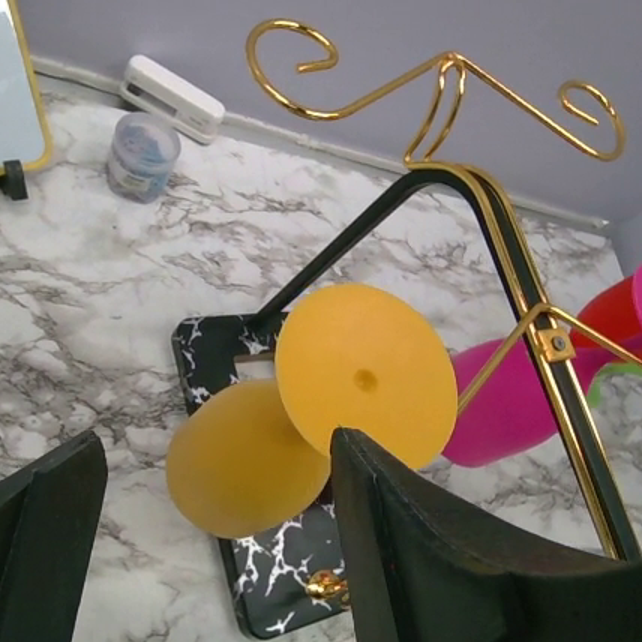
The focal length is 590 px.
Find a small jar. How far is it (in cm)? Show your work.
Location: (144, 150)
Edge pixels: (129, 196), (155, 117)
Span in pixels = √((155 − 129)² + (196 − 117)²) = 83 px
True span ≈ 7.5 cm
Distance from the camera = focal length × true span / span in pixels = 590 × 7.5 / 83 = 53.3 cm
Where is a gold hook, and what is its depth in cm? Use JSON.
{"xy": [447, 60], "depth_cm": 30.6}
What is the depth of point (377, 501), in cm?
10.0
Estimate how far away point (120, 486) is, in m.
0.448
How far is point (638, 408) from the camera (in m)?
0.756
